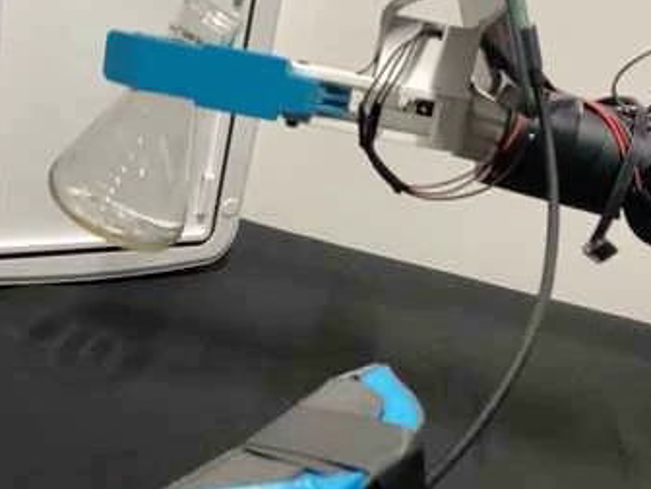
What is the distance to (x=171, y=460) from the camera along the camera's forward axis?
0.474 metres

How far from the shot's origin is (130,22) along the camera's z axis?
61.7 centimetres

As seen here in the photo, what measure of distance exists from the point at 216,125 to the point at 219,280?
132 mm

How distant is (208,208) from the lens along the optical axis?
726 mm

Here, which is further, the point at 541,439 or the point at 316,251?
the point at 316,251

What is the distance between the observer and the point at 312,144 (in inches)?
33.27

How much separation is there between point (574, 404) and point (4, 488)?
1.414 feet

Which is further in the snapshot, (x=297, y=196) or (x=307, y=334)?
(x=297, y=196)

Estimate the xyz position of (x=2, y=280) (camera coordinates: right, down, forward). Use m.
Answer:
(-0.238, 0.026, 0.620)

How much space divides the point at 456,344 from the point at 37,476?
390mm

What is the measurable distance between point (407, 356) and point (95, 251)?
25.8 cm

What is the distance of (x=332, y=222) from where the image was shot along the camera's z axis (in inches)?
34.15

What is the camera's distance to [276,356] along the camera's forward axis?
62.7 cm

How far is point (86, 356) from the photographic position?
562mm

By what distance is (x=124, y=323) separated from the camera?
620 millimetres

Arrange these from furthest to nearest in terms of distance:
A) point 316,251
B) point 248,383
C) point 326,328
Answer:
1. point 316,251
2. point 326,328
3. point 248,383

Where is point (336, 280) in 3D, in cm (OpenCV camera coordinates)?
(1.0, 3.3, 79.1)

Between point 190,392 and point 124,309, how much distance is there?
124 mm

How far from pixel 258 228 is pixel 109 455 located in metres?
0.427

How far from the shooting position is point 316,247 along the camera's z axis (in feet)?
2.805

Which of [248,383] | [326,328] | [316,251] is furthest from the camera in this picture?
[316,251]

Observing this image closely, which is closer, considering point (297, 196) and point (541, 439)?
point (541, 439)

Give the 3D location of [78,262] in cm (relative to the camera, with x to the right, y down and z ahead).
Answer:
(-19.2, 1.4, 65.7)
